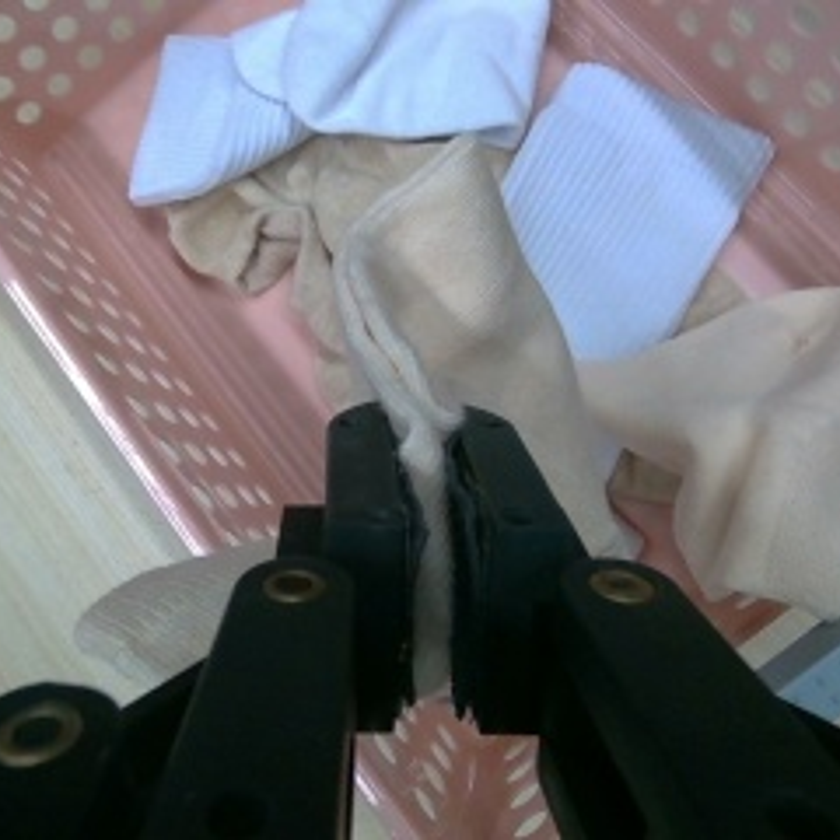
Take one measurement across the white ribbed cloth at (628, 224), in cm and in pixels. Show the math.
Physical size ≈ 6.6 cm
Endpoints: (516, 164), (707, 267)
Size in the image = sqrt((707 - 516)^2 + (267 - 164)^2) = 217 px
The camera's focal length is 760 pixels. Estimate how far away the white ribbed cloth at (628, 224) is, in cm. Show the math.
Distance = focal length * physical size / size in the image = 760 * 6.6 / 217 = 23.1 cm
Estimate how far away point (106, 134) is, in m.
0.290
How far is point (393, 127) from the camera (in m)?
0.244
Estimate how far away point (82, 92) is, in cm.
28.1
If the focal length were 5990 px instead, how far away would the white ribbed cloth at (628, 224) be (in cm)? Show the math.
Distance = focal length * physical size / size in the image = 5990 * 6.6 / 217 = 182.2 cm
